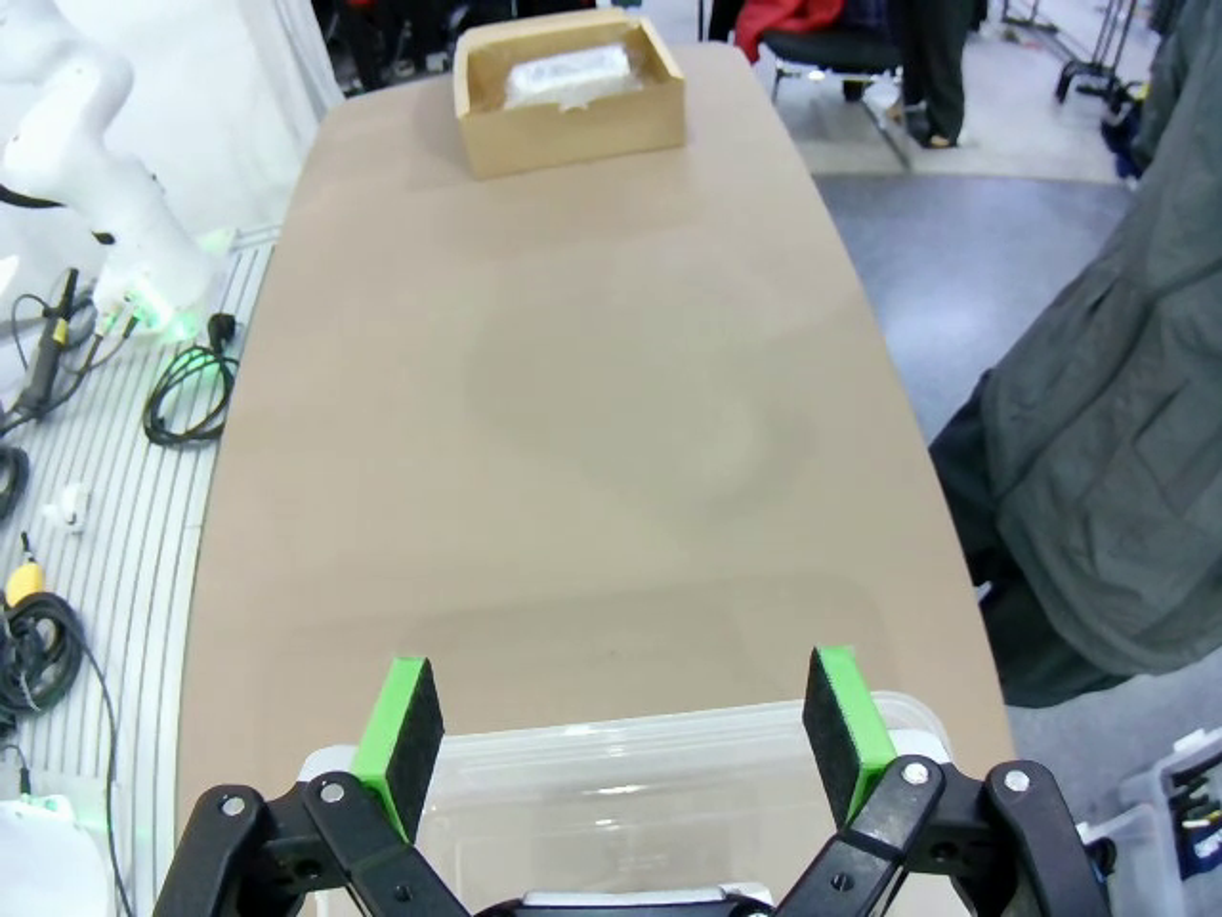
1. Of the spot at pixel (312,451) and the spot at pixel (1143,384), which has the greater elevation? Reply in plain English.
Of the spot at pixel (312,451) and the spot at pixel (1143,384), the spot at pixel (1143,384) is higher.
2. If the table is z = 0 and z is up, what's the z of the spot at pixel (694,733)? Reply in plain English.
Relative to the table, the height of the spot at pixel (694,733) is 3.7 inches.
